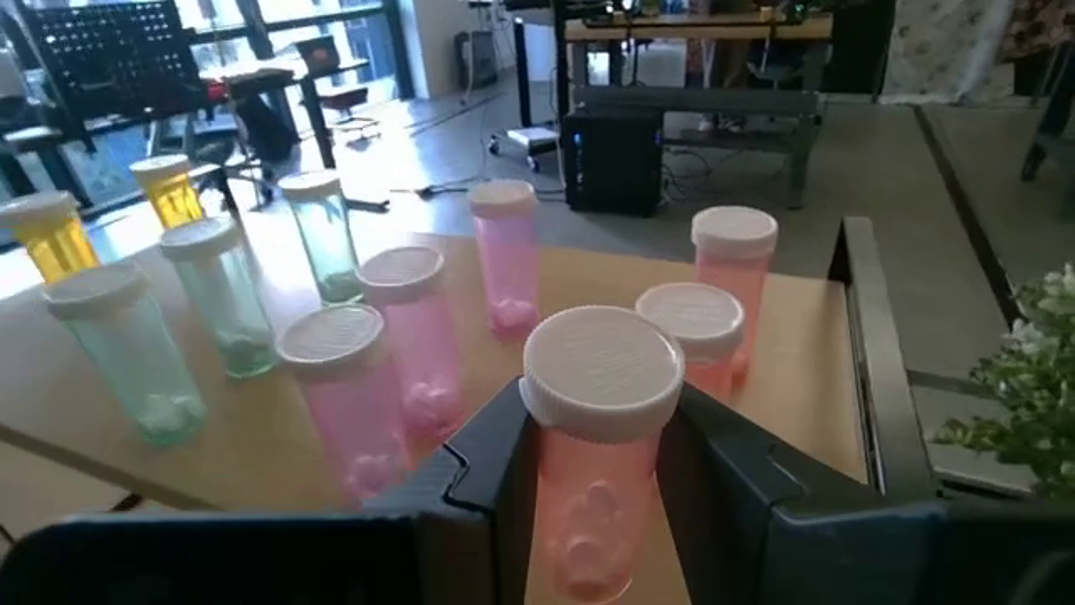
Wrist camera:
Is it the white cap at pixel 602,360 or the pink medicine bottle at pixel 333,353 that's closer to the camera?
the white cap
